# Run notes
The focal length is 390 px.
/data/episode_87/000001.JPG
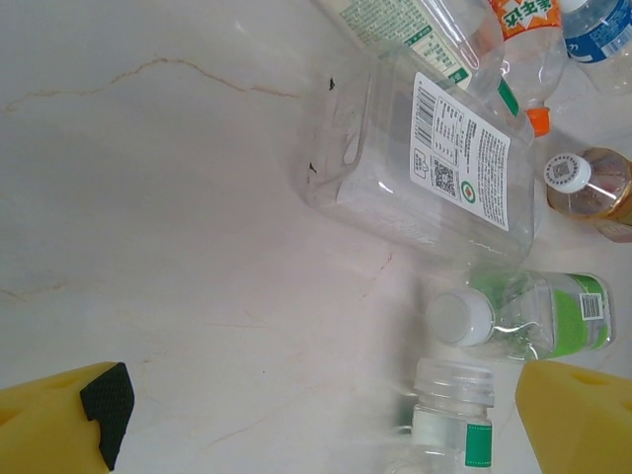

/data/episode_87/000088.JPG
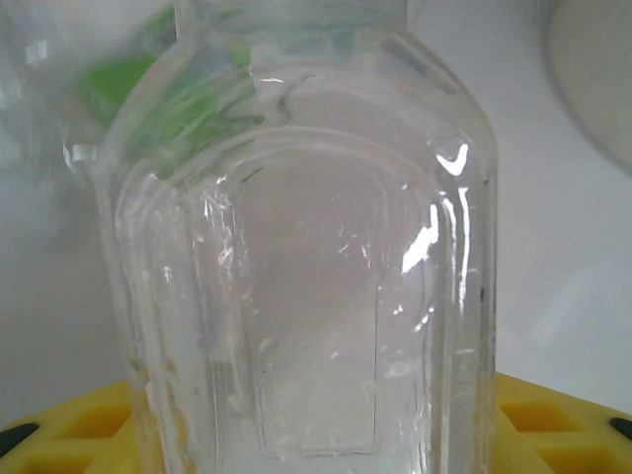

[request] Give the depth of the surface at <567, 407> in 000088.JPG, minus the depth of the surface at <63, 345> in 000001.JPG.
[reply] -2.7 in
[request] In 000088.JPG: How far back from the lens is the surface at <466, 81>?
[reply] 11.3 in
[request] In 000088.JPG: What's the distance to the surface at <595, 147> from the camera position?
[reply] 11.1 in
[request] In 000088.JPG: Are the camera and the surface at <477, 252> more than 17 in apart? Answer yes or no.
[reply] No
